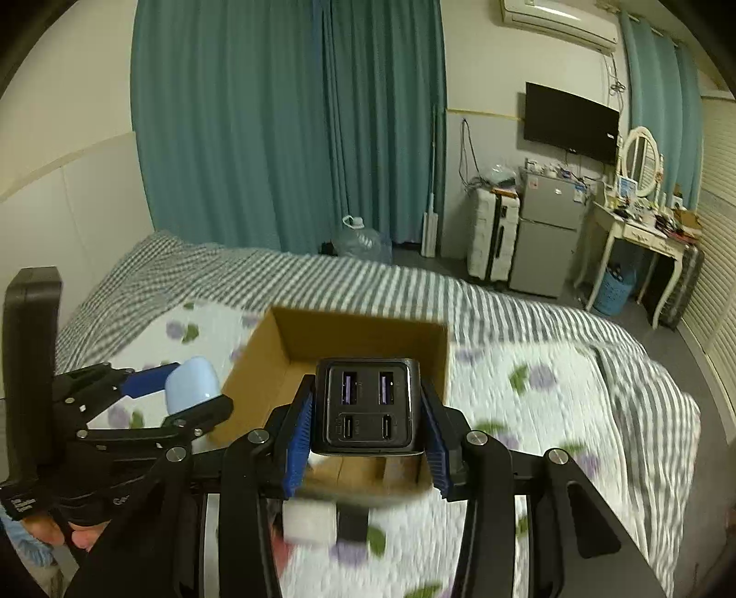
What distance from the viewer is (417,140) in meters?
1.81

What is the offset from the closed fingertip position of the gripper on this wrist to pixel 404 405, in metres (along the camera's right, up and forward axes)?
(0.011, 0.003, -0.035)

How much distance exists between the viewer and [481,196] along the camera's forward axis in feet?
4.78

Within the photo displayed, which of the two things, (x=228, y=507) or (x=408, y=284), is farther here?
(x=408, y=284)

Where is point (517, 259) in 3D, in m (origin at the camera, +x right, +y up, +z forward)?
(0.941, 0.316, 1.601)

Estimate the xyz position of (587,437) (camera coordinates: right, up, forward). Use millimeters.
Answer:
(263, -154, 239)

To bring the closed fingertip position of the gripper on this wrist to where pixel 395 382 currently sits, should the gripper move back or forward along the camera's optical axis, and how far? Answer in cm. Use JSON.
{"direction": "back", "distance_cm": 3.1}

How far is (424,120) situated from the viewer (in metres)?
1.70

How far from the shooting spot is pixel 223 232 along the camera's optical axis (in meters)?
1.28

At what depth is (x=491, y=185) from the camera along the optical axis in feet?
4.98

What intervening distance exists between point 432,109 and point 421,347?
2.02 metres

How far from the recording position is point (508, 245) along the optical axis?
1569 mm

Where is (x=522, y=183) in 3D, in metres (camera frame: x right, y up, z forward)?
(0.912, 0.746, 1.384)

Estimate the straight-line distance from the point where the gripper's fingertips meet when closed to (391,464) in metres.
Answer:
0.20

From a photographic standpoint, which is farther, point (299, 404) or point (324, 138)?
point (324, 138)

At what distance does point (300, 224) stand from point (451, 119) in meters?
1.31

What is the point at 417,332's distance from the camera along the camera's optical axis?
325 millimetres

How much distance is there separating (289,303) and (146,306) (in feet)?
1.04

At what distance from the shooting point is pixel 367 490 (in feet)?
0.62

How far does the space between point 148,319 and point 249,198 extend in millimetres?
1157

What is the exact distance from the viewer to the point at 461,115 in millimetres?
1556

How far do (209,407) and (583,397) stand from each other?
0.41m

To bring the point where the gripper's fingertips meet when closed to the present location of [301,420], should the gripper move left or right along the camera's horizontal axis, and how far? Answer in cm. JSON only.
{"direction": "left", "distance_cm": 2.2}

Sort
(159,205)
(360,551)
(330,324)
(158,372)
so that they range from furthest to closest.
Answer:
(159,205)
(330,324)
(360,551)
(158,372)

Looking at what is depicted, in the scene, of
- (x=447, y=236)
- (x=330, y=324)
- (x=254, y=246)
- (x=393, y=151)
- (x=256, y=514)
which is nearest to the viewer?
(x=256, y=514)

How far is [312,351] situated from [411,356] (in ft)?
0.44

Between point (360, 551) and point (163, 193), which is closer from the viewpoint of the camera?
point (360, 551)
